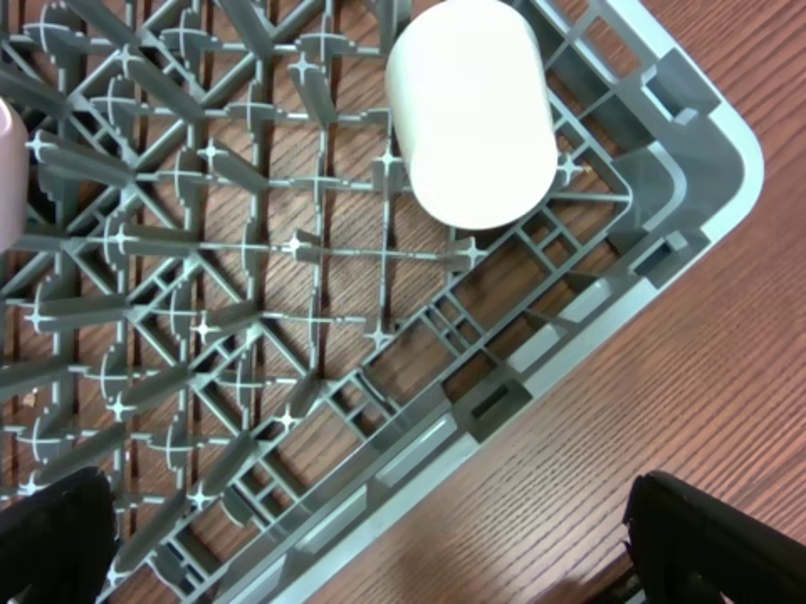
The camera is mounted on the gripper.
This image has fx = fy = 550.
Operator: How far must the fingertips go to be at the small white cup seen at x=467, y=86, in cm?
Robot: 16.7 cm
